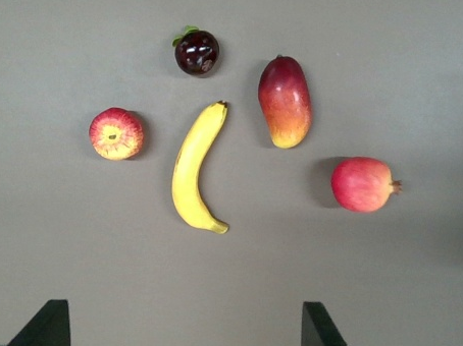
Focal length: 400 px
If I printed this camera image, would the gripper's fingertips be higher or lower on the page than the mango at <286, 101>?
lower

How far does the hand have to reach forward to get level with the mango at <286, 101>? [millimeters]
361

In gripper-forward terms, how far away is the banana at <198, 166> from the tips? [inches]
15.9

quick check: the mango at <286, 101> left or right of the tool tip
right

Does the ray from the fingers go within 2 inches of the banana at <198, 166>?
yes

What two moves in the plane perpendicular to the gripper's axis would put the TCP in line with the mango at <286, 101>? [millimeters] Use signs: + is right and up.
(108, 125)

